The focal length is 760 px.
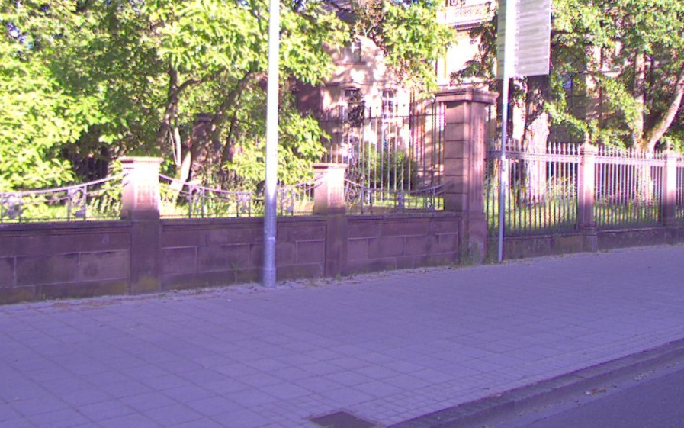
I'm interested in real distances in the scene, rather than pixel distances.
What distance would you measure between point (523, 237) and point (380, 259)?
3660 millimetres

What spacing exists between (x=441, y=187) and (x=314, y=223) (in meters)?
3.59

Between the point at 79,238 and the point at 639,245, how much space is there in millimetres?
12184

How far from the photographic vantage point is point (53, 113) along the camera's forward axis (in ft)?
35.9

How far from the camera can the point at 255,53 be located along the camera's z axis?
33.2 feet

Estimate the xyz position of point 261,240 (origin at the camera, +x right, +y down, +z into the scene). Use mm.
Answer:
(-1046, 329, 9692)

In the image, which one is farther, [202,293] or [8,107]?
[8,107]

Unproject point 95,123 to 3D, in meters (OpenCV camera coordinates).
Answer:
(-3.81, -1.35, 11.41)

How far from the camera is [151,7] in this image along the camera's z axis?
27.0 feet

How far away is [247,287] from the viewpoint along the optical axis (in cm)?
908

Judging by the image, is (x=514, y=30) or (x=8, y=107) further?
(x=514, y=30)

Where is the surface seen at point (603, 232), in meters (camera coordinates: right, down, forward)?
(5.22, 0.35, 15.72)

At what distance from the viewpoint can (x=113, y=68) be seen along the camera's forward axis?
11.9 meters

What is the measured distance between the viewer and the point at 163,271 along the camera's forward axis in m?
8.70

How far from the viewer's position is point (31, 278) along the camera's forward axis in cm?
763

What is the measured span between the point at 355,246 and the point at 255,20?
3.57 m

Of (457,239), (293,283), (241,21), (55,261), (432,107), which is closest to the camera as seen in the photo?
(55,261)

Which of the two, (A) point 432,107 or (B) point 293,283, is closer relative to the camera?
(B) point 293,283

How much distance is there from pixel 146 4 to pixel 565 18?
10116mm

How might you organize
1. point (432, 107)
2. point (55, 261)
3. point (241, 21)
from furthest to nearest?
1. point (432, 107)
2. point (241, 21)
3. point (55, 261)

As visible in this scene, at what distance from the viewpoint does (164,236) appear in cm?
869

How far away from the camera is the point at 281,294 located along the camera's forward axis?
28.5 feet

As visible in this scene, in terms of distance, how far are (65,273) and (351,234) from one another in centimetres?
428
